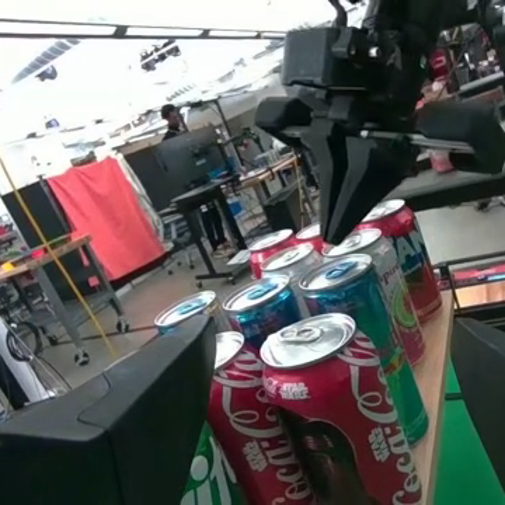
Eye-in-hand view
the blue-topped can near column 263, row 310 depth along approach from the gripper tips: 18 centimeters
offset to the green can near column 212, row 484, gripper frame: 5 centimeters left, then 12 centimeters down, then 7 centimeters forward
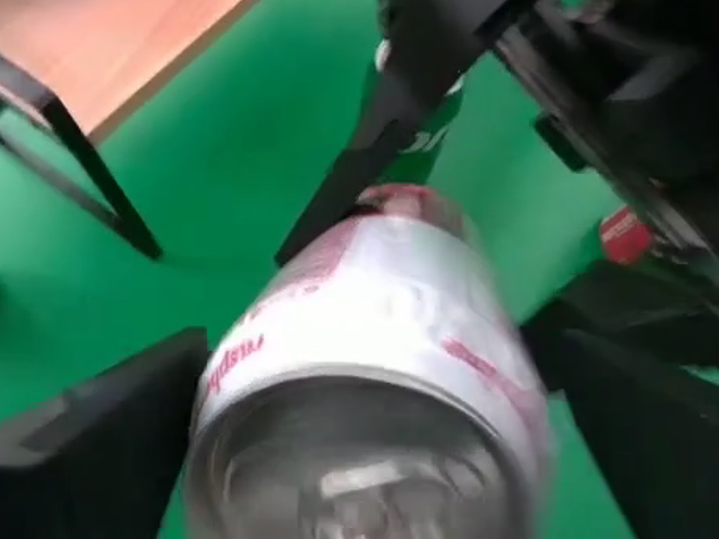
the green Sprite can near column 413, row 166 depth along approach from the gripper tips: 28 centimeters
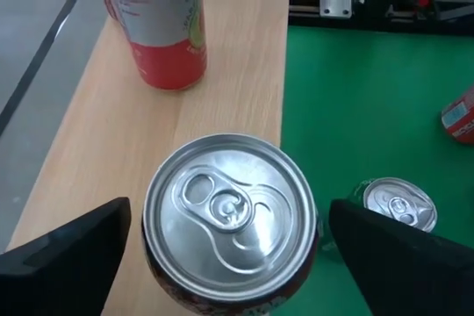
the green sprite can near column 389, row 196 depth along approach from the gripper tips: 11 centimeters
